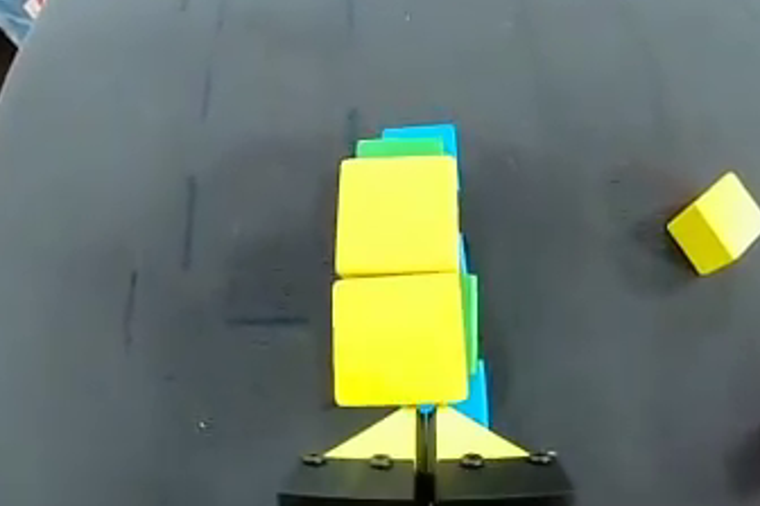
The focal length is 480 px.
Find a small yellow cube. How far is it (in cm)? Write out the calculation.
Pixel: (394, 202)
Edge pixels: (338, 218), (458, 214)
Size in the image = sqrt((458 - 338)**2 + (218 - 214)**2) = 120 px
True size ~ 3.0 cm
Distance from the camera = focal length * true size / size in the image = 480 * 3.0 / 120 = 12.0 cm
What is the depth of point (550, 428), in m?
0.179
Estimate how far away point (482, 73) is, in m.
0.237
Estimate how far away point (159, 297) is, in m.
0.203
